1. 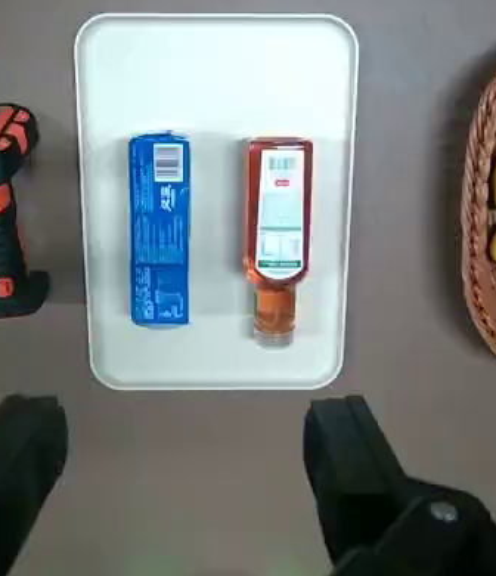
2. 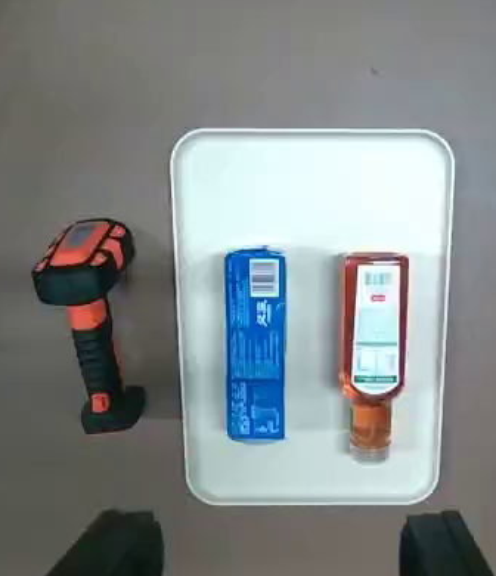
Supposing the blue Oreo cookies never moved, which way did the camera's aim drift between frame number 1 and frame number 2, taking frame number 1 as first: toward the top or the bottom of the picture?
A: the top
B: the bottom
A
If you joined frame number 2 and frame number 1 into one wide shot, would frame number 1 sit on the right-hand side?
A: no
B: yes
B
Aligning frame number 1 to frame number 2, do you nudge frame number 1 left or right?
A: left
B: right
B
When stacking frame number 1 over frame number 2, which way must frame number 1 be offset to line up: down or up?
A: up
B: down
B
